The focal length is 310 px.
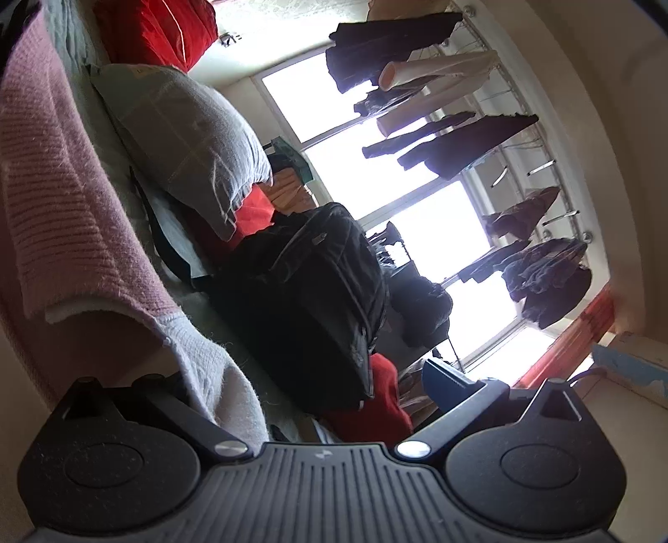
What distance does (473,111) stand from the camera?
1863mm

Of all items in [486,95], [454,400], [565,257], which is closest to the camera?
[454,400]

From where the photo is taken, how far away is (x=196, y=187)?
1.549 feet

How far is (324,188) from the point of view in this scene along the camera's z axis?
238.9 centimetres

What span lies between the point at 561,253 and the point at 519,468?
7.196 feet

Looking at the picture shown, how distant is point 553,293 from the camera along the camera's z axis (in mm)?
1482

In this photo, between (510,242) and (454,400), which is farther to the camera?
(510,242)

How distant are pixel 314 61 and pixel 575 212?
240.1 centimetres

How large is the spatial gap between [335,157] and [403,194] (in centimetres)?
64.5

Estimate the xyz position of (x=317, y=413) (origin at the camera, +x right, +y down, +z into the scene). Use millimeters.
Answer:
(-12, 247, 574)

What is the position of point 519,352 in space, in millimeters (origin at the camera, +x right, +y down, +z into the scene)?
(1828, 611, 2447)

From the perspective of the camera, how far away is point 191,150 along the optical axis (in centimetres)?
46.6

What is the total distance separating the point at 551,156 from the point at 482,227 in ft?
3.395

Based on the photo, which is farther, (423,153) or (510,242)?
(510,242)

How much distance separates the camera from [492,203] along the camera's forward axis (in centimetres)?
229.5

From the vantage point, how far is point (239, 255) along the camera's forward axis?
48.4 cm

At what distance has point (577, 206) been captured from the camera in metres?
1.551

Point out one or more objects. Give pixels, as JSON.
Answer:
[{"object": "bright window", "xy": [360, 178]}]
